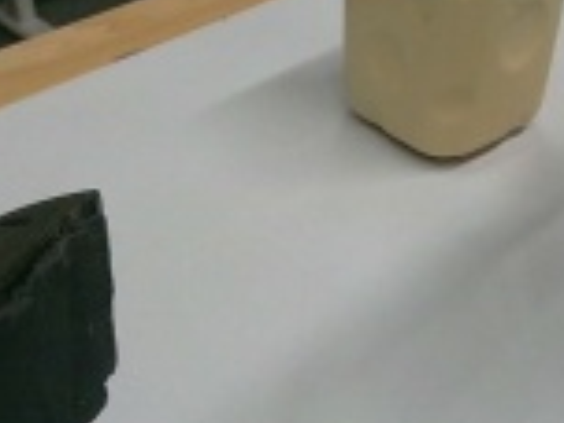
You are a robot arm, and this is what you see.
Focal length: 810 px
i need the depth for the spot at column 458, row 150
[centimeters] Digits only. Answer: 37.5
What's the range from the camera to the spot at column 395, row 194? [centimeters] Digits only. Answer: 36.8
What's the 3D distance the spot at column 213, row 261 to the spot at column 395, row 194? [centimeters] Digits only. Answer: 9.1
Could you check which is nearer to the camera, the spot at column 176, row 384 or the spot at column 213, row 261? Answer: spot at column 176, row 384
